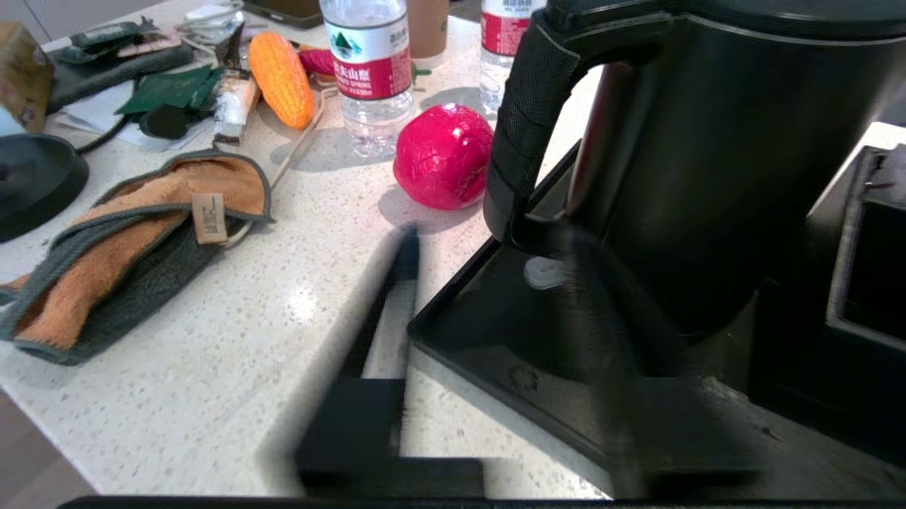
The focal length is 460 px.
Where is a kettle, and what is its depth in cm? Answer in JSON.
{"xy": [747, 87], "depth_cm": 17.2}
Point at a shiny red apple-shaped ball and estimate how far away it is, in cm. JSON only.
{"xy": [448, 135], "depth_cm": 32.1}
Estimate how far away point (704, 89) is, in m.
0.18
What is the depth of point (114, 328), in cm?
28.5
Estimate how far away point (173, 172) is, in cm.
35.1
